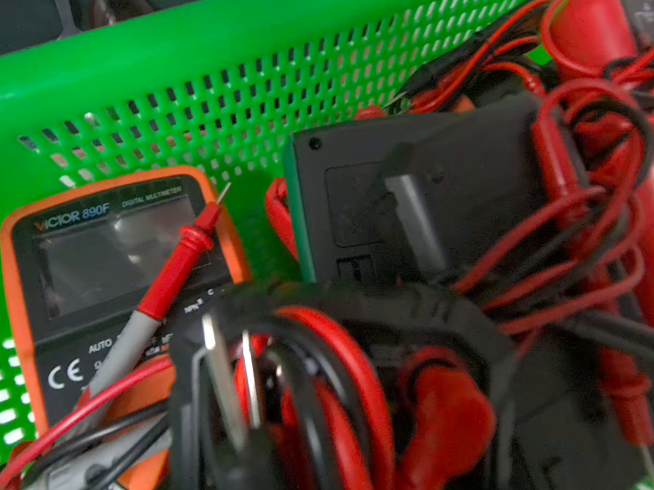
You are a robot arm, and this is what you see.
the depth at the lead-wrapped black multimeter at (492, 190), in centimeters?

~10.6 cm

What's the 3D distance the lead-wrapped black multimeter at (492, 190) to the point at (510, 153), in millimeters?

~13 mm

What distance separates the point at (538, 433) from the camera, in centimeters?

~10.0 cm

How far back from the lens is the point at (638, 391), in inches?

~3.7 in

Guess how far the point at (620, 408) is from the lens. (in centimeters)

~9.9 cm

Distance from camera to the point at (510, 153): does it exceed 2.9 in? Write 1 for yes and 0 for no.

1

